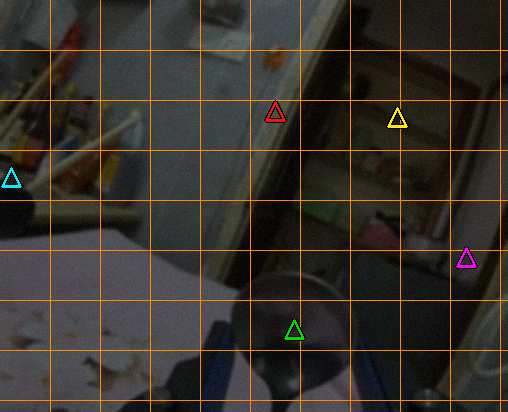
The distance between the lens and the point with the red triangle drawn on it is 0.86 meters.
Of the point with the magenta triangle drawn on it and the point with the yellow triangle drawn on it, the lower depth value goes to the point with the magenta triangle drawn on it.
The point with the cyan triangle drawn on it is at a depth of 0.70 meters.
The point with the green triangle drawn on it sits 0.11 meters from the camera.
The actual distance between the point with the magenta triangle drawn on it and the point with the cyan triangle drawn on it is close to 1.70 meters.
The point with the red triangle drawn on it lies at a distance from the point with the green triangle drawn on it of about 0.80 meters.
